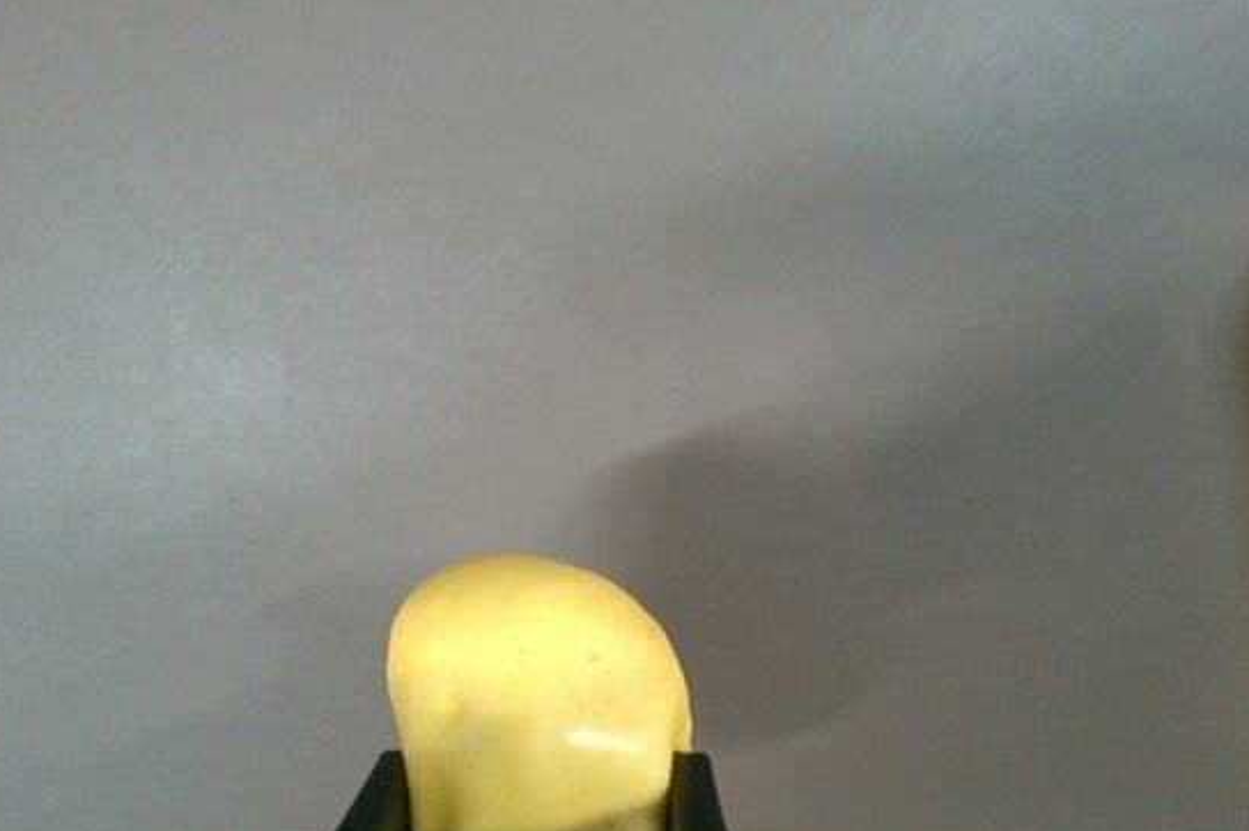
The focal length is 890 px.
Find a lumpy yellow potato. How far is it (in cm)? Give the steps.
Pixel: (538, 694)
Edge pixels: (409, 794), (666, 794)
Span in pixels = 666 - 409 = 257 px
Real span ≈ 4.3 cm
Distance from the camera = focal length · real span / span in pixels = 890 · 4.3 / 257 = 14.9 cm
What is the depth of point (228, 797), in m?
0.28
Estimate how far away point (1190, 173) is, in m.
0.23
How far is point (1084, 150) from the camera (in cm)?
22.5
